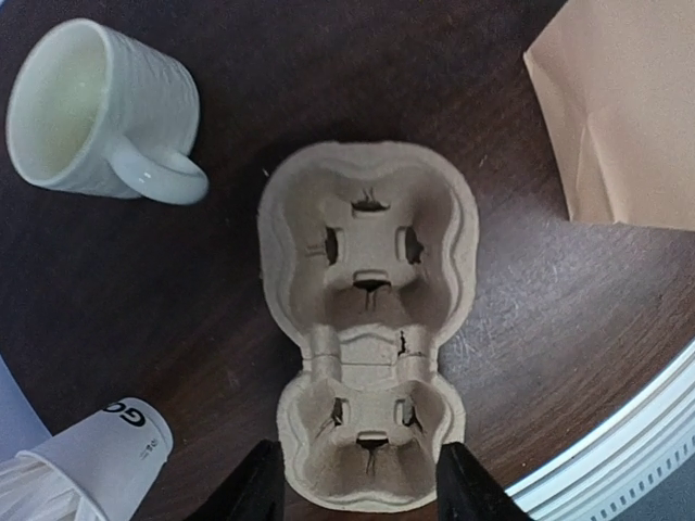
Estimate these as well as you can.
<question>Farther one, the point at [293, 163] or the point at [657, 391]?</question>
<answer>the point at [657, 391]</answer>
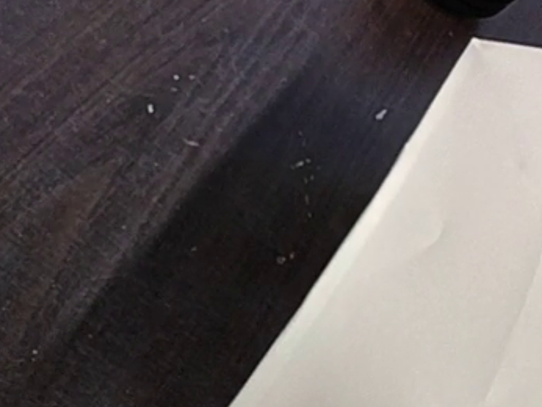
<question>Farther one, the point at [359, 71] or the point at [83, 155]?</question>
<answer>the point at [359, 71]</answer>
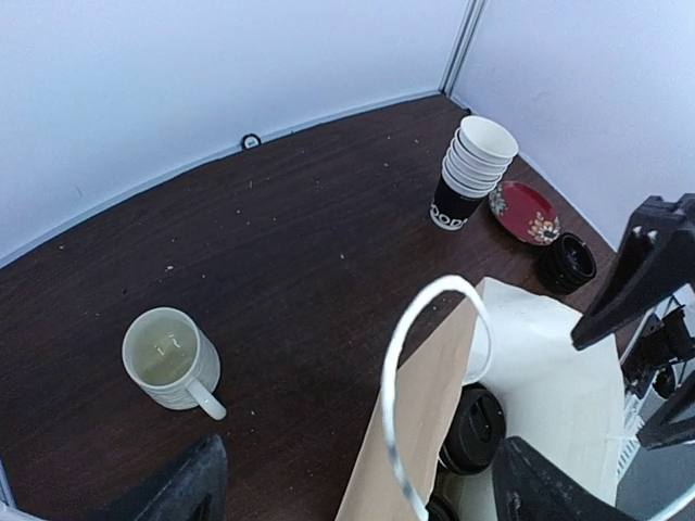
<question>Farther one, the point at [201, 366] or the point at [464, 129]?</question>
<answer>the point at [464, 129]</answer>
